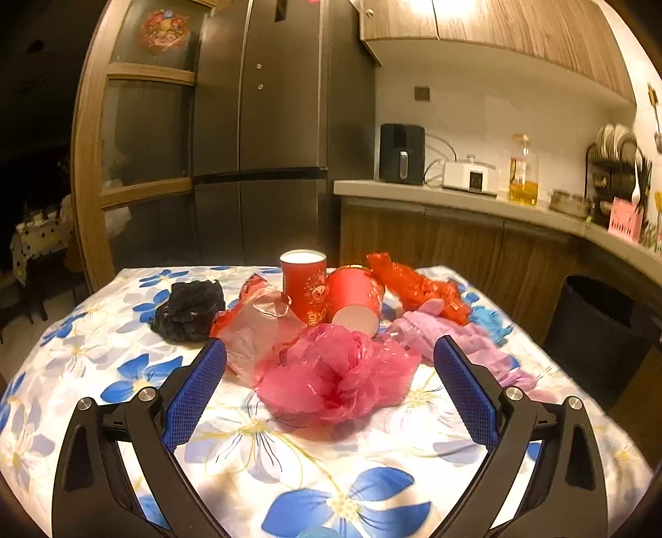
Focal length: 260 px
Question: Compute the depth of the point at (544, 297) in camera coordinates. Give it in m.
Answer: roughly 0.705 m

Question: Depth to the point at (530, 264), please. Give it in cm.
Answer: roughly 70.4 cm

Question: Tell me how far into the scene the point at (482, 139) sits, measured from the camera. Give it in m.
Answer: roughly 1.051 m

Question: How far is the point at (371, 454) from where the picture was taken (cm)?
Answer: roughly 14.8 cm

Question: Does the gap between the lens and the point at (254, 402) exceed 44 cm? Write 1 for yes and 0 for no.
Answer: 0

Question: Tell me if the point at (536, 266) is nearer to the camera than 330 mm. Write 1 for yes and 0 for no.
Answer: 0

